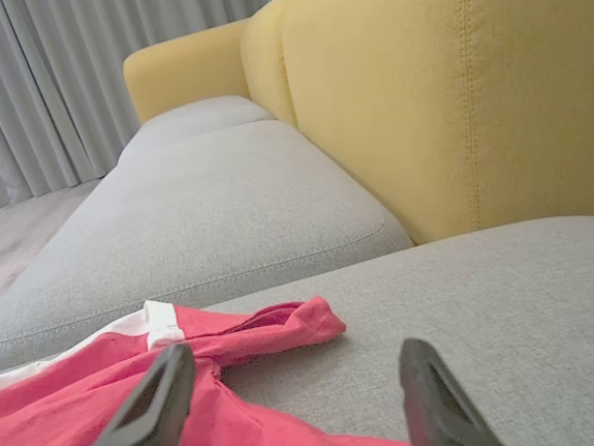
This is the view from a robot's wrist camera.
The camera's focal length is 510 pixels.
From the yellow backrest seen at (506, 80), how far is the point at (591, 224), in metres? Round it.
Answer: about 0.18 m
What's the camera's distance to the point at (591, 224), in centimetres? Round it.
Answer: about 44 cm
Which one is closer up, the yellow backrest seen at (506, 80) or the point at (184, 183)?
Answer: the yellow backrest seen at (506, 80)
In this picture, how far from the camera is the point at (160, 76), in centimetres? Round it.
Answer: about 271 cm
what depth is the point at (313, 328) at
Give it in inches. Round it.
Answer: about 12 in
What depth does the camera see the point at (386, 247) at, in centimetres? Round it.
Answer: about 61 cm
